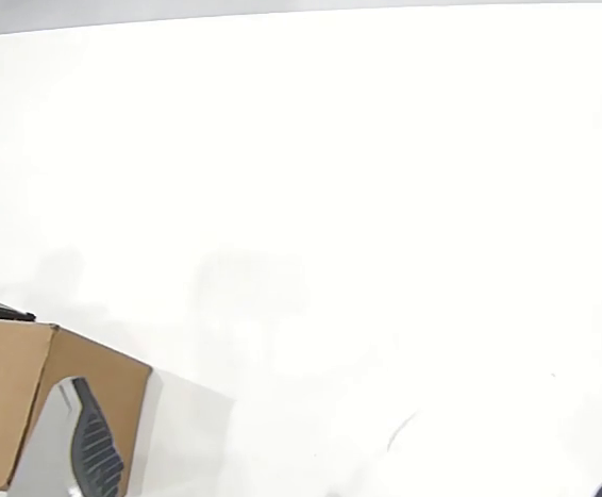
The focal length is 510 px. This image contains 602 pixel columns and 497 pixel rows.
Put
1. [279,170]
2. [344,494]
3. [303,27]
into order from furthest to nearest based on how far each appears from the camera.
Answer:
1. [303,27]
2. [279,170]
3. [344,494]

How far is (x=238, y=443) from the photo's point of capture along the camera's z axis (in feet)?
0.918

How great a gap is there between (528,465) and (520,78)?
0.785 feet

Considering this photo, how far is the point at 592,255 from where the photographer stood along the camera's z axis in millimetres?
259

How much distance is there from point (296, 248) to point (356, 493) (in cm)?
15.2

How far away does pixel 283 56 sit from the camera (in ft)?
1.342

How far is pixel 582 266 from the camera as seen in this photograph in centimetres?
25.8

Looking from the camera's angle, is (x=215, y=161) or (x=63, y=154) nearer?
(x=215, y=161)

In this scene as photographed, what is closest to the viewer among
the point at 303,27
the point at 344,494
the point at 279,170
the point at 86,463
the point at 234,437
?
the point at 86,463

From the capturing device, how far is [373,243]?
1.017 feet

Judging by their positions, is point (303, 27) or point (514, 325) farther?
point (303, 27)

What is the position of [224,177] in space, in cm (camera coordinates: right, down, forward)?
(-5.4, -4.8, 37.4)

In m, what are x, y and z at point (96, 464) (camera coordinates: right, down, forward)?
(-0.041, 0.042, 0.100)

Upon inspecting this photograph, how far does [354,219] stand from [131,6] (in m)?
1.632

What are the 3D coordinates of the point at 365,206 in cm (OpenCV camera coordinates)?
(3.8, -2.6, 32.4)

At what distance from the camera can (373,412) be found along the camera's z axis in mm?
261

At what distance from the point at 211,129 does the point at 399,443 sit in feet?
0.865

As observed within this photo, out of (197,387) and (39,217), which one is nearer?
(197,387)

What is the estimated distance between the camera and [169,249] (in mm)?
361

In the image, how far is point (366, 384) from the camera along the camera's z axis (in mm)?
270

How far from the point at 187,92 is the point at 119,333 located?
19.5 centimetres

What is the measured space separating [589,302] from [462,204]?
9.3 cm

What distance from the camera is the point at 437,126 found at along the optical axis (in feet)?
1.093
